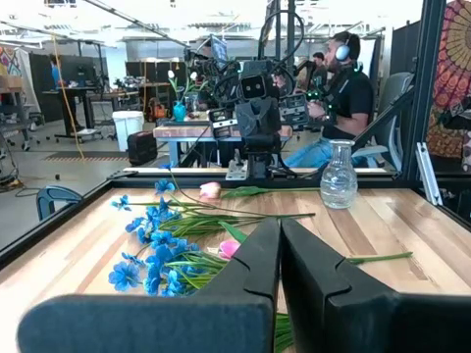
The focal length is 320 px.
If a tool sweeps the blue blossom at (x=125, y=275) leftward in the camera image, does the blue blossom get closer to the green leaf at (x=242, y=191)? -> no
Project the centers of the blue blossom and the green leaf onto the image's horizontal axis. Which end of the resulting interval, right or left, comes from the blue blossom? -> left
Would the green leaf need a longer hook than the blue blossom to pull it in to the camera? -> yes
